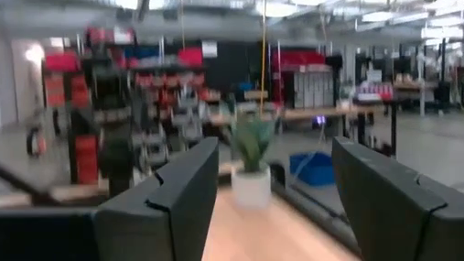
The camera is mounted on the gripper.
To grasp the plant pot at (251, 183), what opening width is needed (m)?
0.090 m
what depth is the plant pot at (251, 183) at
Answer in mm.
676 mm
